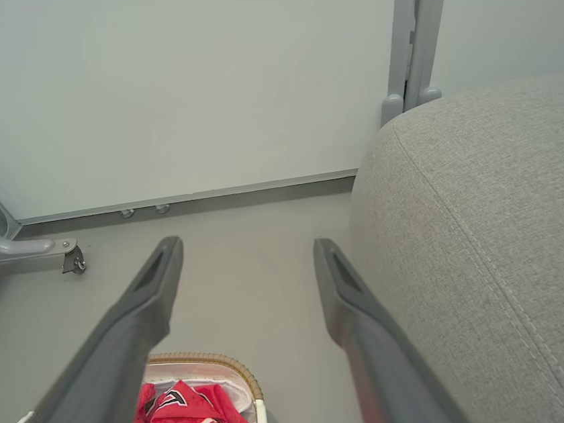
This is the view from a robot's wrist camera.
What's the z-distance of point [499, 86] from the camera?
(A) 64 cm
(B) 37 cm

B

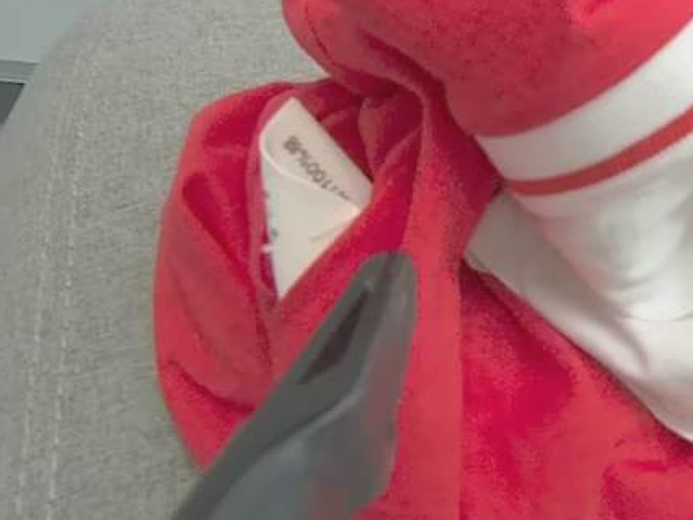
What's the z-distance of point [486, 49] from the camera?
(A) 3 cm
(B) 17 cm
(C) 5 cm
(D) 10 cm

D

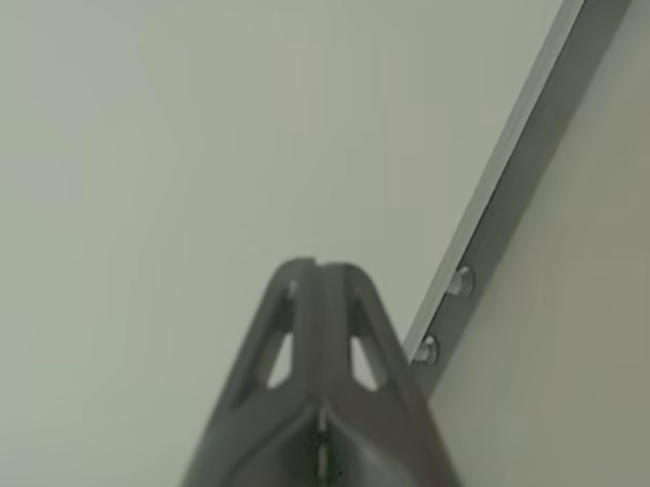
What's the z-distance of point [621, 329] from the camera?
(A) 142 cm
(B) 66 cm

B

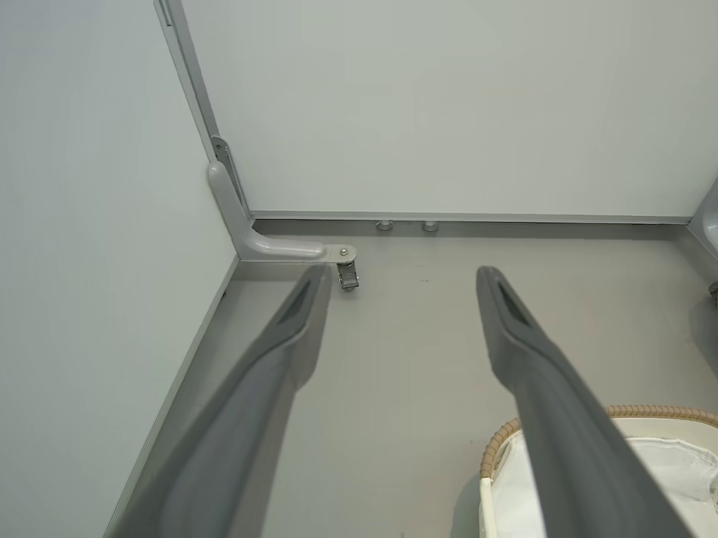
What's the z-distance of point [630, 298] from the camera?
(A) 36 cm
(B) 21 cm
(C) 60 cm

C

